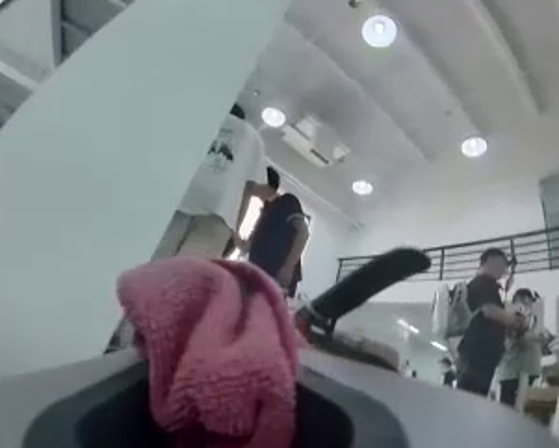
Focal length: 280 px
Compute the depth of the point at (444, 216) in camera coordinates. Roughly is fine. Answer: Roughly 602cm.
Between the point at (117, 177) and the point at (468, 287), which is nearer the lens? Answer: The point at (117, 177), I think.
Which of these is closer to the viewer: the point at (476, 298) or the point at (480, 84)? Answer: The point at (476, 298) is nearer.
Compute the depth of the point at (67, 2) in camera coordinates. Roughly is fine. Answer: Maybe 61cm.
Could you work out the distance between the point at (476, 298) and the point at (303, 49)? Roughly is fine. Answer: It comes to 504cm.
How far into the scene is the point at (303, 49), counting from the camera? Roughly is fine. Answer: Looks like 492cm.
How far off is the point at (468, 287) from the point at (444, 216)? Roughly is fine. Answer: 470cm
